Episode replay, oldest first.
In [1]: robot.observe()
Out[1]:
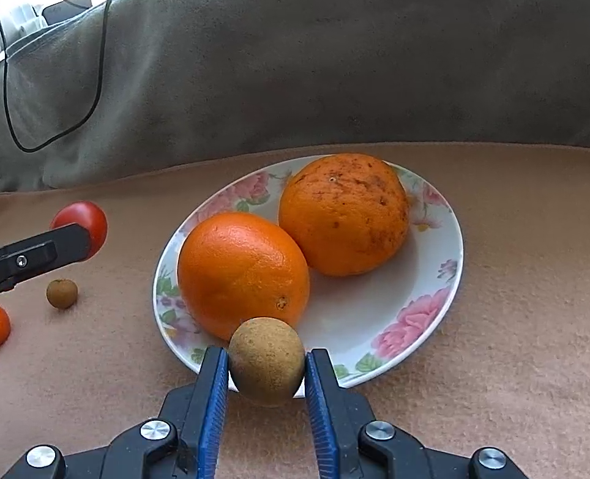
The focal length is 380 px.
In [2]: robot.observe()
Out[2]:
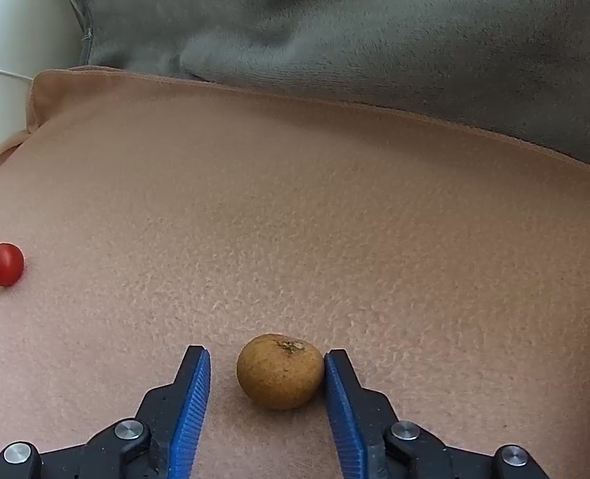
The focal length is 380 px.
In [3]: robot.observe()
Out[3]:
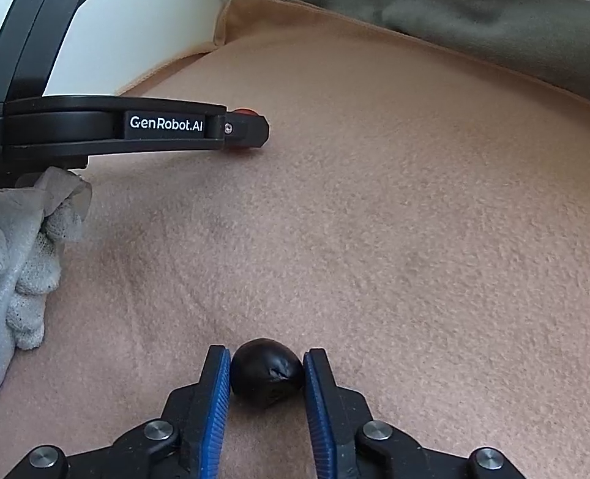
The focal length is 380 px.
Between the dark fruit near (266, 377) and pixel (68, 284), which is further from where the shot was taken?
Pixel (68, 284).

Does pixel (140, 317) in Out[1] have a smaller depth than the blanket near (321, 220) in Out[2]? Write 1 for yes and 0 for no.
0

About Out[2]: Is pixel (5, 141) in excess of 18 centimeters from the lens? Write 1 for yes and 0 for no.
1

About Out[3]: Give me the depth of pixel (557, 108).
Approx. 21.4 centimeters.

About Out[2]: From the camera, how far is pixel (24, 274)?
Approx. 17.4 centimeters.

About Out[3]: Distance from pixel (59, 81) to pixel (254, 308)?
Approx. 26.1 centimeters.

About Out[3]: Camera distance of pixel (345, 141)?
Approx. 21.4 centimeters.

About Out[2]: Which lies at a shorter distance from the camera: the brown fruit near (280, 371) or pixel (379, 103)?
The brown fruit near (280, 371).

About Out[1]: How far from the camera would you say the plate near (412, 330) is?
Approx. 15.9 centimeters.

